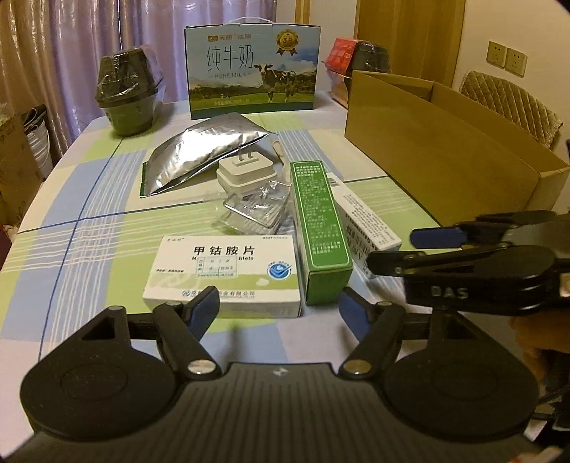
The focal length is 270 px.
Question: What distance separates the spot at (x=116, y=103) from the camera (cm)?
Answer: roughly 37.1 centimeters

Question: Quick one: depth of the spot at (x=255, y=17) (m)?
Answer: roughly 1.045 meters

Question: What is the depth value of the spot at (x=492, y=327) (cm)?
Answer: roughly 17.6 centimeters

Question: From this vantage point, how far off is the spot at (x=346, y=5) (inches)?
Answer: roughly 22.5 inches

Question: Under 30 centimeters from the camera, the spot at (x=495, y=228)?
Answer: yes

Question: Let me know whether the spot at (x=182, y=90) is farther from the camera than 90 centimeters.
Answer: yes

